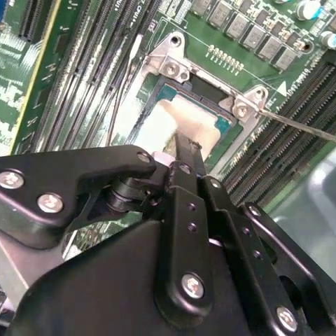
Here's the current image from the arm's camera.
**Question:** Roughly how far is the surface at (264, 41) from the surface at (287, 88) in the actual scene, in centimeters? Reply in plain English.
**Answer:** The surface at (264, 41) and the surface at (287, 88) are 3.2 centimeters apart.

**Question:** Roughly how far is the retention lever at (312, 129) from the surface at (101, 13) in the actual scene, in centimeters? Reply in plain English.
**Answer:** The retention lever at (312, 129) and the surface at (101, 13) are 11.6 centimeters apart.

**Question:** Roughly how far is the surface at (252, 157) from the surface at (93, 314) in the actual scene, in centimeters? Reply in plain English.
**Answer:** The surface at (252, 157) and the surface at (93, 314) are 14.7 centimeters apart.

